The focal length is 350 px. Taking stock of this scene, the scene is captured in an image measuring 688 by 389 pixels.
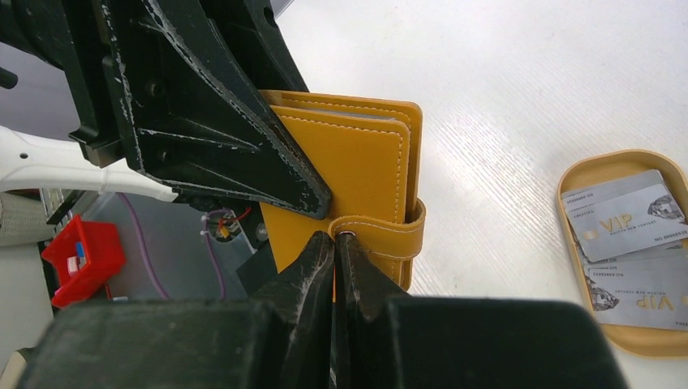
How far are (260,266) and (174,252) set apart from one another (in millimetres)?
218

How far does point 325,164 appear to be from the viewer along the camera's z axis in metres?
0.134

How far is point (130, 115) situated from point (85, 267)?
69.1 centimetres

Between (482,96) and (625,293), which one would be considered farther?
(482,96)

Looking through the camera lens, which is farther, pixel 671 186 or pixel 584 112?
pixel 584 112

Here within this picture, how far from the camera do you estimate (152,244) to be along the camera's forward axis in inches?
27.64

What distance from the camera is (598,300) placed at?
353 millimetres

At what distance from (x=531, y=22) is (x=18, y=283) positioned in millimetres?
2728

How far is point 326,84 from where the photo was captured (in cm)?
56.4

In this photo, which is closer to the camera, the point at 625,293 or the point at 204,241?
the point at 625,293

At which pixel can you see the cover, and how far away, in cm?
(357, 162), 12.8 cm

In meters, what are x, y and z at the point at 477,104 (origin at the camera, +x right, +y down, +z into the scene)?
(0.176, -0.113, 0.450)

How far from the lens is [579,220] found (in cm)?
36.0

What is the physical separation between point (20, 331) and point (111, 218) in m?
1.753

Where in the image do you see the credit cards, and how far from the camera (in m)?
(623, 217), 0.344 m

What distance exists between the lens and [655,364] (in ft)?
1.093

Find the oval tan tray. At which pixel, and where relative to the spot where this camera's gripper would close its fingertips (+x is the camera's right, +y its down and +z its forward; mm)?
(578,166), offset (246, -45, 207)

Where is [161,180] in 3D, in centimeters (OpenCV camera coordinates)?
(-7.5, -0.5, 14.6)

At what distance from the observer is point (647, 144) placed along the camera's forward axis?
36.3cm

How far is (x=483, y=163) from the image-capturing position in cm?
43.5
